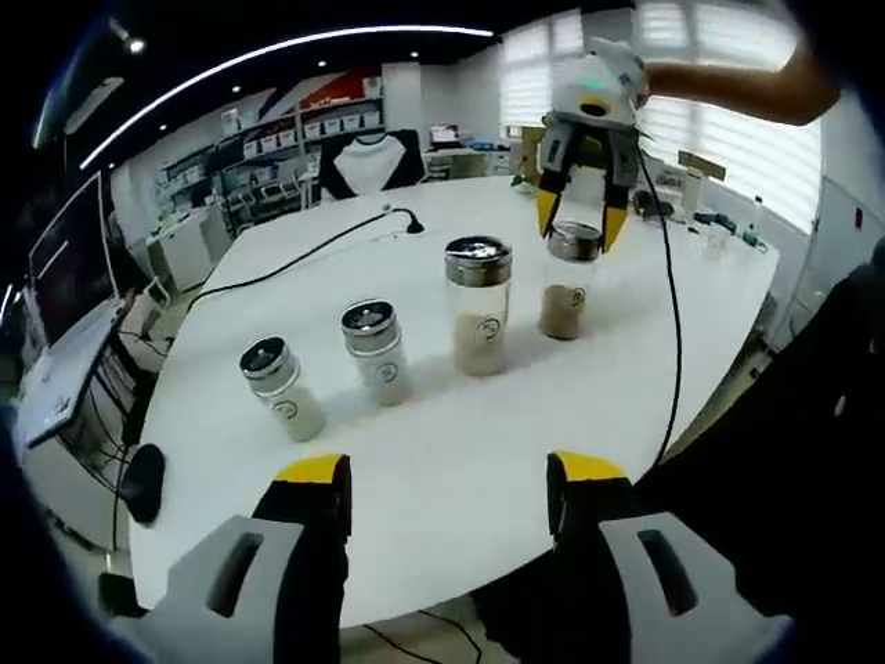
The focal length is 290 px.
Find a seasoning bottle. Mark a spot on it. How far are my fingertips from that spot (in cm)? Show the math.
Where the fingertips would meet: pixel (446, 442), depth ~ 12.4 cm
Seasoning bottle: pixel (477, 259), depth ~ 21.1 cm
Forward = object depth - fingertip depth = 21.1 - 12.4 = 8.7 cm
Right of the fingertips ~ 2.1 cm
Down from the fingertips ~ -10.3 cm
Distance = sqrt(forward**2 + right**2 + down**2) = sqrt(8.7**2 + 2.1**2 + (-10.3)**2) = 13.6 cm
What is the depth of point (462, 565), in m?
0.147
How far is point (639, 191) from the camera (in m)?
0.756
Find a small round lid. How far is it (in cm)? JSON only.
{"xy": [573, 241], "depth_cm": 24.9}
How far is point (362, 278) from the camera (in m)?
0.459
